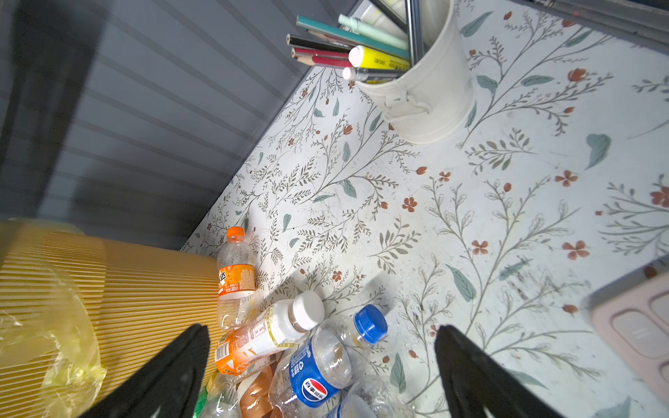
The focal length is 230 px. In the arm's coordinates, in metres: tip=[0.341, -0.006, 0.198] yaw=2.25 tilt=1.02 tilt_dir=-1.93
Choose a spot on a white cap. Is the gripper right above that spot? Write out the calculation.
White cap: at (307, 303)
Spot straight below the gripper: (439, 313)
Error right in the picture ~ -0.138 m
Error up in the picture ~ 0.009 m
Picture right, in the arm's axes = (cos(yaw), sin(yaw)) = (cos(2.25), sin(2.25)) = (-0.628, 0.778)
Picture up, in the arm's axes = (-sin(yaw), cos(yaw)) = (-0.778, -0.628)
Move = error right * picture right + error up * picture up = -0.138 * (-0.628, 0.778) + 0.009 * (-0.778, -0.628) = (0.080, -0.113) m
Goal = tip + move = (0.341, -0.006) + (0.080, -0.113) = (0.421, -0.119) m
Length of the move = sqrt(0.080**2 + (-0.113)**2) = 0.138 m
Lined up (within 0.02 m)? 0.138 >= 0.02, so no
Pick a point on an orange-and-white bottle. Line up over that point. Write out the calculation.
Orange-and-white bottle: at (235, 260)
Spot straight below the gripper: (439, 313)
Error right in the picture ~ -0.301 m
Error up in the picture ~ 0.071 m
Picture right, in the arm's axes = (cos(yaw), sin(yaw)) = (cos(2.25), sin(2.25)) = (-0.628, 0.778)
Picture up, in the arm's axes = (-sin(yaw), cos(yaw)) = (-0.778, -0.628)
Move = error right * picture right + error up * picture up = -0.301 * (-0.628, 0.778) + 0.071 * (-0.778, -0.628) = (0.134, -0.279) m
Goal = tip + move = (0.341, -0.006) + (0.134, -0.279) = (0.475, -0.285) m
Length of the move = sqrt(0.134**2 + (-0.279)**2) = 0.310 m
Lined up to begin with (within 0.02 m)? 0.310 >= 0.02, so no
